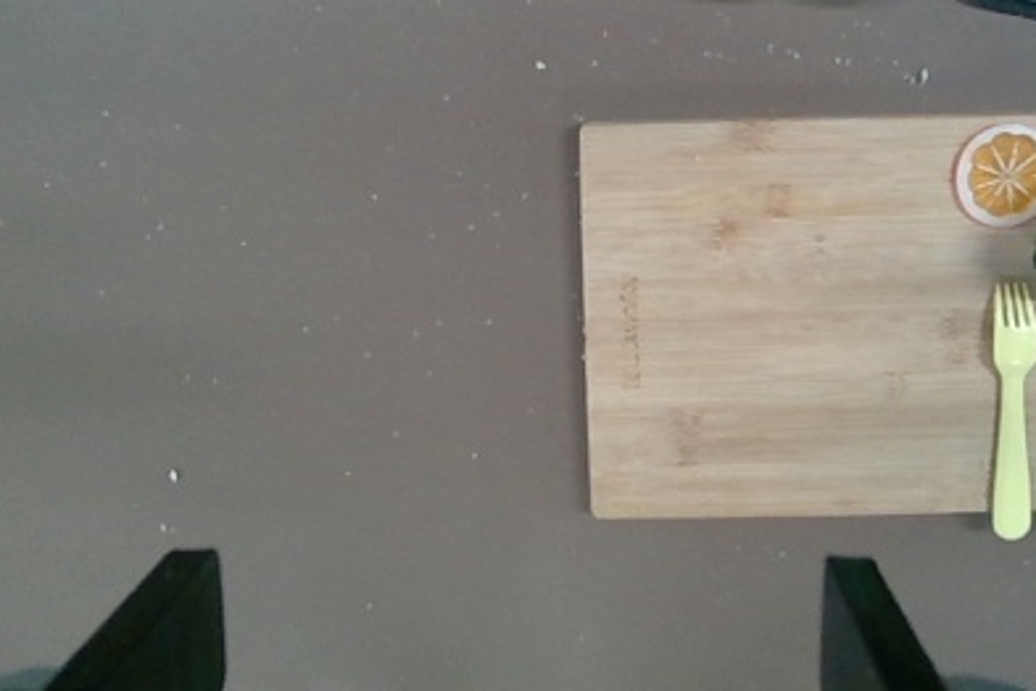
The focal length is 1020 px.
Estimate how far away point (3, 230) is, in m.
0.600
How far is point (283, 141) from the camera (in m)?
0.585
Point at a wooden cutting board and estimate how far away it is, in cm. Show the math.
Position in the image: (789, 278)
Endpoints: (875, 120), (884, 513)
Size in pixels = √((884 - 875)² + (513 - 120)²) = 393 px
True size ≈ 23.5 cm
Depth = focal length · true size / size in pixels = 1020 · 23.5 / 393 = 61.0 cm
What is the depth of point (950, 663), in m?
0.638
